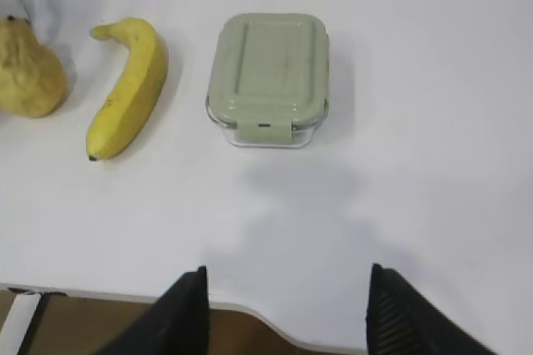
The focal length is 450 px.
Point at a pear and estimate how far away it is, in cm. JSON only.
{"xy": [25, 75], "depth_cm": 41.5}
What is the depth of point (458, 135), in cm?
43.0
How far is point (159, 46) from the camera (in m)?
0.46
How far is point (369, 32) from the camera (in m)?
0.52
